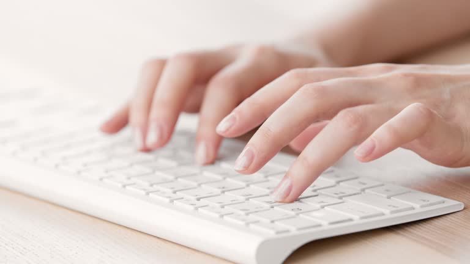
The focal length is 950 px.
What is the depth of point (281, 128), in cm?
46.2
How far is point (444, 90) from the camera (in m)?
0.49
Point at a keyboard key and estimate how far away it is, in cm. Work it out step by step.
Pixel: (380, 203)
Edge pixels: (344, 197), (412, 209)
Size in the image = √((412 − 344)² + (209 − 197)²) = 69 px
Physical size ≈ 3.1 cm
Distance = focal length × physical size ÷ size in the image = 950 × 3.1 ÷ 69 = 42.7 cm
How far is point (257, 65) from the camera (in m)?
0.59
